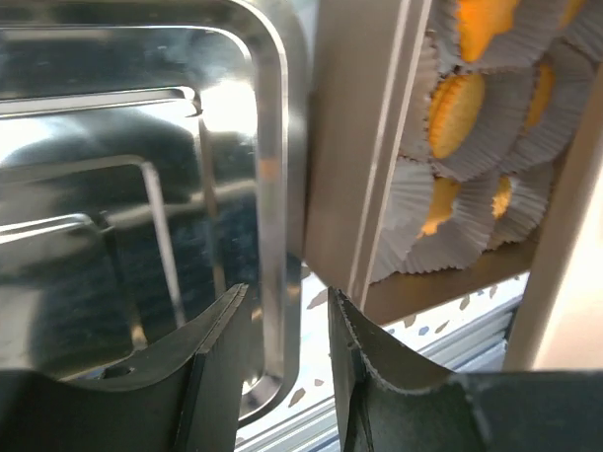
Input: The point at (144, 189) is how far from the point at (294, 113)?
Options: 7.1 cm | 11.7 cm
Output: 7.1 cm
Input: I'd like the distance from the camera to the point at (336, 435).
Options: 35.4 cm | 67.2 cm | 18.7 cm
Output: 35.4 cm
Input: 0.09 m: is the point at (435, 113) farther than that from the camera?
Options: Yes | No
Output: Yes
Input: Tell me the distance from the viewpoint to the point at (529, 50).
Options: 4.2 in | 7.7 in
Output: 7.7 in
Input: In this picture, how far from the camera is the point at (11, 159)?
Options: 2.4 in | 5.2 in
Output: 5.2 in
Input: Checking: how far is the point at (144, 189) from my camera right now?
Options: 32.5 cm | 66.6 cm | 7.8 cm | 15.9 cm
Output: 15.9 cm
